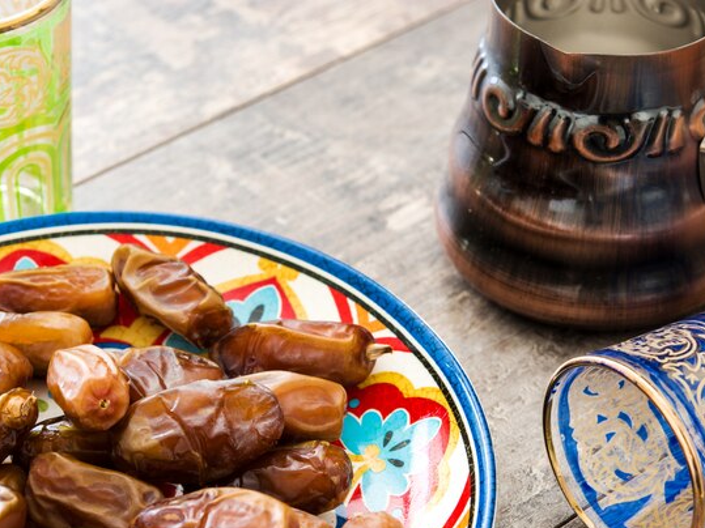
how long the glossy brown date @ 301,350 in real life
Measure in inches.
1.6 inches
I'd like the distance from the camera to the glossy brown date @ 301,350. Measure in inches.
16.7 inches
